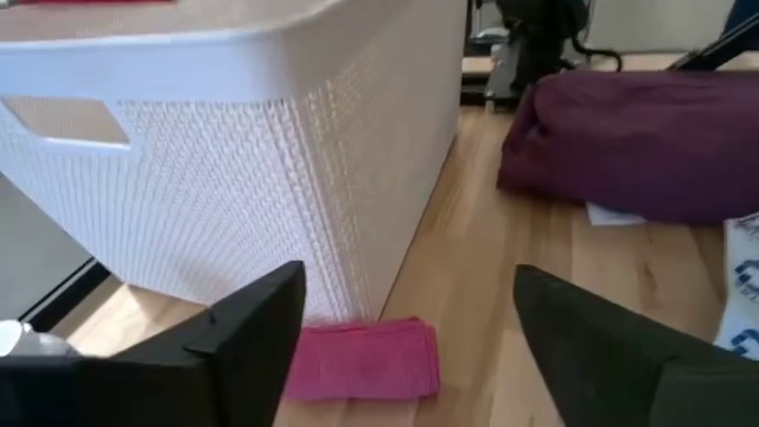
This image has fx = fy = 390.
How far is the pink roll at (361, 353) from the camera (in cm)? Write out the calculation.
Real size ~ 4.6 cm
Endpoints: (361, 321), (361, 397)
Size in the image = 397 - 321 = 76 px
Distance = focal length * real size / size in the image = 390 * 4.6 / 76 = 23.6 cm
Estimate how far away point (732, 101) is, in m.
0.342
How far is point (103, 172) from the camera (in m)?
0.216
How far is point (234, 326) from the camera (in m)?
0.067
